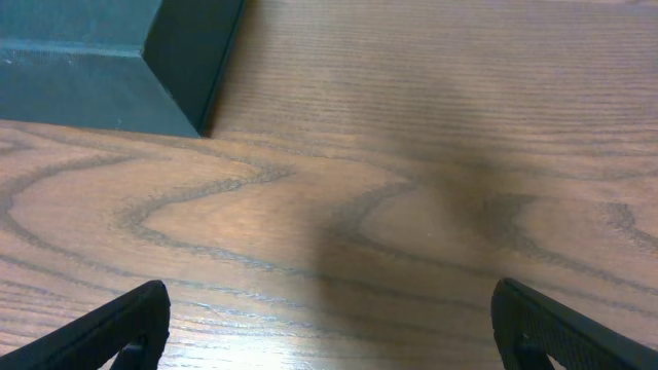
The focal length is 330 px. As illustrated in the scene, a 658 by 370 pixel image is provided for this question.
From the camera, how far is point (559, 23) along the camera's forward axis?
0.265 m

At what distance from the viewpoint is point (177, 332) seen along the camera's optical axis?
18.9cm

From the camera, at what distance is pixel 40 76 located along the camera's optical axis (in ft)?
0.612

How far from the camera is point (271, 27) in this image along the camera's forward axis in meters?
0.275

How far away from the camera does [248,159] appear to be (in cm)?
22.9

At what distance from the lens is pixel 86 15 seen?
0.171 meters

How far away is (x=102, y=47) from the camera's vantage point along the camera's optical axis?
163mm

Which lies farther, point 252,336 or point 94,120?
point 94,120

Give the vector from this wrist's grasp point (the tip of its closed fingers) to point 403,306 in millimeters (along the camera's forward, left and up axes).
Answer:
(95, -44, -35)

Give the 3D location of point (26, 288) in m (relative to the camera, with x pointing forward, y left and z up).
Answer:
(0.201, 0.183, -0.064)

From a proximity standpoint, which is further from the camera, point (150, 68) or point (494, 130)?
point (494, 130)

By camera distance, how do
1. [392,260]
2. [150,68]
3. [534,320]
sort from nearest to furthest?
[534,320]
[150,68]
[392,260]

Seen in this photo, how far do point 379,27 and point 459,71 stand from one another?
74 mm

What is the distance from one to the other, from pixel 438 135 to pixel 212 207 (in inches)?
6.30

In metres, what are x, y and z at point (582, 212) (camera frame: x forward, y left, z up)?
(0.206, -0.160, -0.018)

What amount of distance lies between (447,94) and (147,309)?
0.230 metres

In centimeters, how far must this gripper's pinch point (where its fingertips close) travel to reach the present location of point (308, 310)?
10.4

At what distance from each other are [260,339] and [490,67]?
0.247m

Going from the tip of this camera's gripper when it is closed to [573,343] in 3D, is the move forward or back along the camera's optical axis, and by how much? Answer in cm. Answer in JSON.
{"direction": "back", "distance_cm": 3.1}

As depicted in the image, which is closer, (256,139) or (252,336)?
(252,336)

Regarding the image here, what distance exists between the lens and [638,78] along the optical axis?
9.51 inches

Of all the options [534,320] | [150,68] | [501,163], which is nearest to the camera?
[534,320]

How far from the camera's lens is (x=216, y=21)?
23.7 centimetres

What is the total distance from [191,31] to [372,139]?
0.134 m

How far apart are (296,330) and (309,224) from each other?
62mm

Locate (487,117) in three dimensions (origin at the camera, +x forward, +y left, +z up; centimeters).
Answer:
(23.4, -11.4, 4.6)

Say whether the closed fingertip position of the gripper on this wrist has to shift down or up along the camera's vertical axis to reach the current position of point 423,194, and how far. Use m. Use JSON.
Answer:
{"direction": "up", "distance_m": 0.028}
